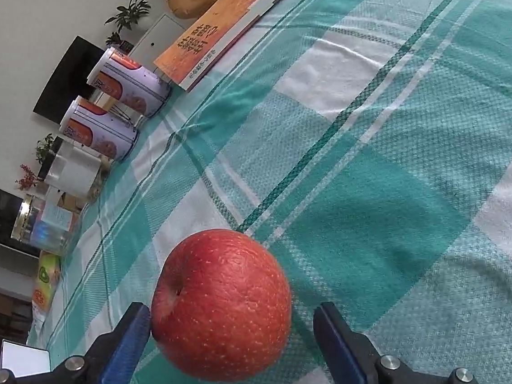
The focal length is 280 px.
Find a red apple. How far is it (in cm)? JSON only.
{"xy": [222, 311], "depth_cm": 9.8}
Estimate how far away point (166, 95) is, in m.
0.370
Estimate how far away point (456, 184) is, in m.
0.094
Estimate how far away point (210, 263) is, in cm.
10.7
